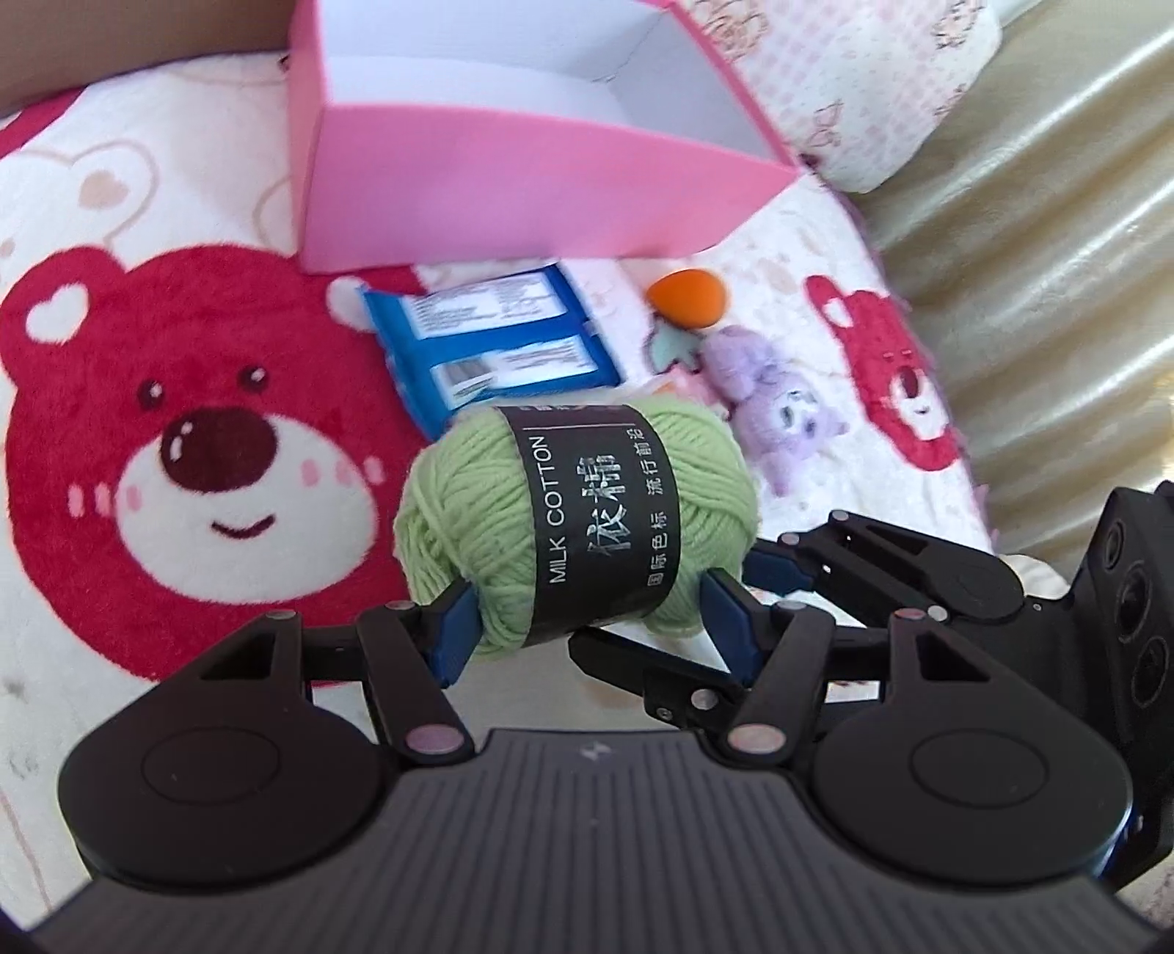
If this photo were rotated a full 360 degrees, would the blue wipes pack @ (515, 336) end up to the right or left of the purple plush @ (780, 422)? -> Left.
Is the purple plush @ (780, 422) lost if only the left half of the frame is kept? -> Yes.
